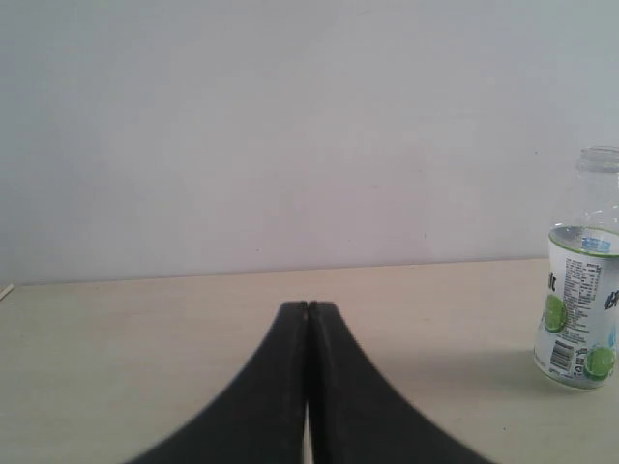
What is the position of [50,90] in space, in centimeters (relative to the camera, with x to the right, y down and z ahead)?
(-31.3, -14.7, 58.7)

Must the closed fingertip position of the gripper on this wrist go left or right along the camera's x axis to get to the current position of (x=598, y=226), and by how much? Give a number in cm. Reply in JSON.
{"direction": "right", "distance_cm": 25.2}

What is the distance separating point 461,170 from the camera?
0.662m

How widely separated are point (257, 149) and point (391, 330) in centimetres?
28.5

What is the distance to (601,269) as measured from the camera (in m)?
0.413

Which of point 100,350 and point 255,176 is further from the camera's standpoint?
point 255,176

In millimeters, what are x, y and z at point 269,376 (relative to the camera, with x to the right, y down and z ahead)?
(-7, 28, 81)

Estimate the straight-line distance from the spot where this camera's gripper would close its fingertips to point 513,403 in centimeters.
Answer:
39.1

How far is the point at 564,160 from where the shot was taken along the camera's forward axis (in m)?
0.667

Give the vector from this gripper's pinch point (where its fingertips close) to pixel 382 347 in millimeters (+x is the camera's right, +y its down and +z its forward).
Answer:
(79, 117, 398)

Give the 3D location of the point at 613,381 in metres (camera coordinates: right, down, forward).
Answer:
(0.293, 0.164, 0.460)

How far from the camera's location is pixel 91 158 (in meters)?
0.622

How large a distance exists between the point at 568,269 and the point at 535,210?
287mm

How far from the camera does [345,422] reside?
0.068 m

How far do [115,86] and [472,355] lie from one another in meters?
0.517

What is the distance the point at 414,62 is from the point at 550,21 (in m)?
0.171

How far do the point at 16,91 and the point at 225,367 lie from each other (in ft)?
1.374

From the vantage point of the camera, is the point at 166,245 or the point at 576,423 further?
the point at 166,245

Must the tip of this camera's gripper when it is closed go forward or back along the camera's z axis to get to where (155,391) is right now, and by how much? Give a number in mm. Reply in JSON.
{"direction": "forward", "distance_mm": 338}

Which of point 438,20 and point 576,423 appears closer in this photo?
point 576,423

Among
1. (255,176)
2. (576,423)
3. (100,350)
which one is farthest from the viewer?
(255,176)

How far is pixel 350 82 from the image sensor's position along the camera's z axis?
604mm

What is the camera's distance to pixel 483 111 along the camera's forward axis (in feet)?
2.066

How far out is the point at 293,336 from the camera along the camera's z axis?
96 millimetres

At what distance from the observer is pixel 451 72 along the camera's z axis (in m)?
0.607

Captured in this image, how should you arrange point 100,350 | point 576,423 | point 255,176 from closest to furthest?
point 576,423 < point 100,350 < point 255,176

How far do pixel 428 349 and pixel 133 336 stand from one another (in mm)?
330
